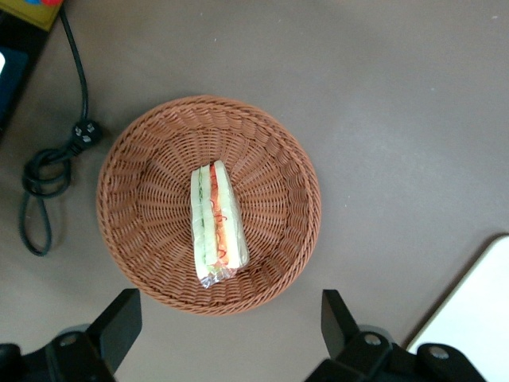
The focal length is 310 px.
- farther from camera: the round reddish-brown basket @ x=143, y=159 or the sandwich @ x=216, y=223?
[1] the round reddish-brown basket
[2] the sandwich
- [1] the round reddish-brown basket
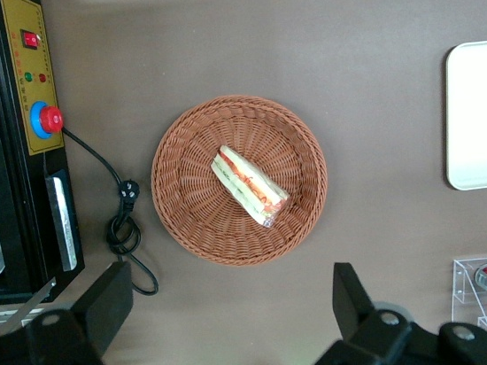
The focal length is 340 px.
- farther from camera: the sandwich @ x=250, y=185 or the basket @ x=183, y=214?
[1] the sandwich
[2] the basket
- [2] the basket
